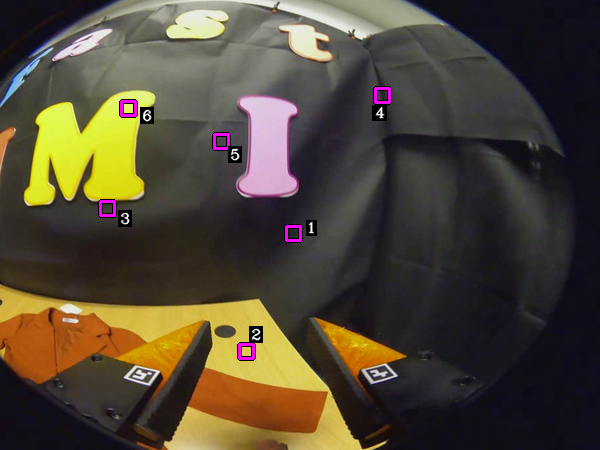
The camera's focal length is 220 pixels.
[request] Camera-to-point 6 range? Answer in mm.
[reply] 297
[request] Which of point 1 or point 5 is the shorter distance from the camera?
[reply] point 5
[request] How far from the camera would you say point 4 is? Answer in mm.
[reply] 613
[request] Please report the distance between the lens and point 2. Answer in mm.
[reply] 388
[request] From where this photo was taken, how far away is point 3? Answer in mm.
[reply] 330
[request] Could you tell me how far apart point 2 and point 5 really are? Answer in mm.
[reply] 564
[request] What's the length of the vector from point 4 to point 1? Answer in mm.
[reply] 672
